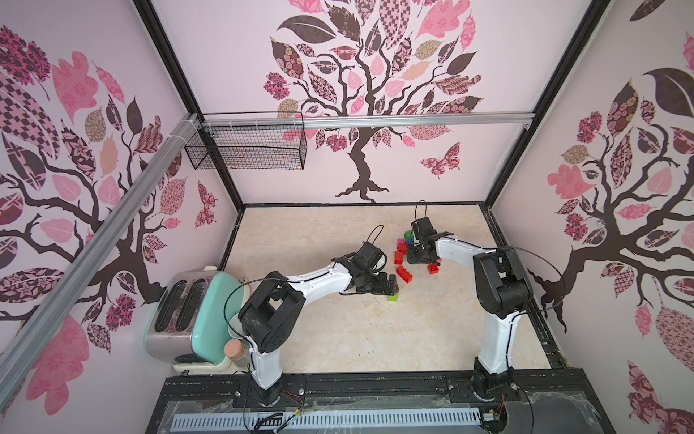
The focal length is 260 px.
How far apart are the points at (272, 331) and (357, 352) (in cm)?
43.4
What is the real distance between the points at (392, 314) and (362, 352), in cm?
16.3
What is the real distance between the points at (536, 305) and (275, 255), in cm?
101.3
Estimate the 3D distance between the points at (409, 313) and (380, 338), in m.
0.13
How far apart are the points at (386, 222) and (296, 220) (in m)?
0.41
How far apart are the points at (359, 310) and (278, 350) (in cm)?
38.0
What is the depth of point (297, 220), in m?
1.19
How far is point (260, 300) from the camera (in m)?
0.50
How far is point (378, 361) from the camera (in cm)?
80.9
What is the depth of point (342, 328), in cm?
87.1
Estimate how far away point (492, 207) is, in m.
1.26
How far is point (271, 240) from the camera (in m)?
1.11
